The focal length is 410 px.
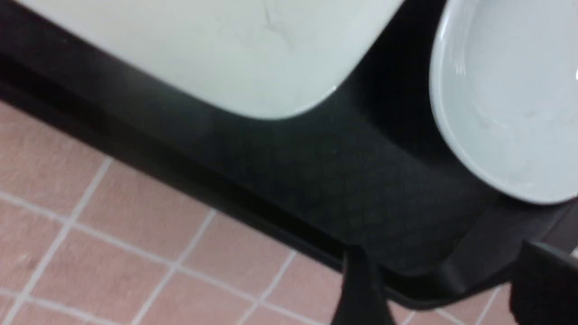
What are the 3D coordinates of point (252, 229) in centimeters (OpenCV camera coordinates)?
(-2.2, 2.9, 19.6)

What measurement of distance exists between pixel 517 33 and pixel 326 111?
106 millimetres

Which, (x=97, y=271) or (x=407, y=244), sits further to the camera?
(x=407, y=244)

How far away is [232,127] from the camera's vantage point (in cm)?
17.8

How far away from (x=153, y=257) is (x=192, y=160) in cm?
4.8

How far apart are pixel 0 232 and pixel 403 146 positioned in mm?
180

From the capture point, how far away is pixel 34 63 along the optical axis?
0.150m

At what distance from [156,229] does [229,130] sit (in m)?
0.054

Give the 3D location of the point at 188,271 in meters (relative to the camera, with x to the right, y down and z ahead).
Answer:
(-0.051, 0.047, 0.192)

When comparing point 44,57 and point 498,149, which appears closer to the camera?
point 44,57

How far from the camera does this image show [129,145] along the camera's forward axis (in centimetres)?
16.4

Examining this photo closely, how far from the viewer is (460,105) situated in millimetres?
199

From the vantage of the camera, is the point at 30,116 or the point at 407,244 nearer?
the point at 30,116

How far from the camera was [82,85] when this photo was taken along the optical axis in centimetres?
15.7

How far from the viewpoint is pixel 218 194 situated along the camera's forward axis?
0.182 meters

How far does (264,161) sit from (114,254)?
0.076 metres

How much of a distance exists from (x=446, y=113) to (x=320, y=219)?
0.078m

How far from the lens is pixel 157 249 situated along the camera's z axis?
183 mm

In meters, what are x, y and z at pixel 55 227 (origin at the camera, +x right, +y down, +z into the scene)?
(-0.097, 0.023, 0.165)

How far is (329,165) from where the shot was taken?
200 mm

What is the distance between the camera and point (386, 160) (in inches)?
8.22
